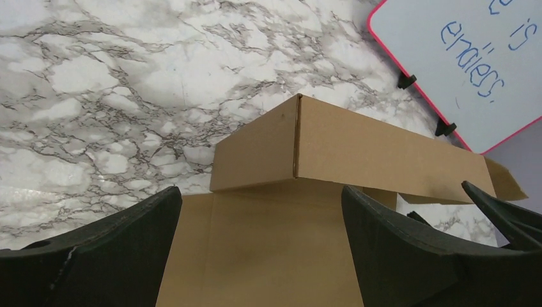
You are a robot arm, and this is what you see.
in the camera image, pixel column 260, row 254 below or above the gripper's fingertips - below
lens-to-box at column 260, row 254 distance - 36 cm
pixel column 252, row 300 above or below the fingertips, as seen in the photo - below
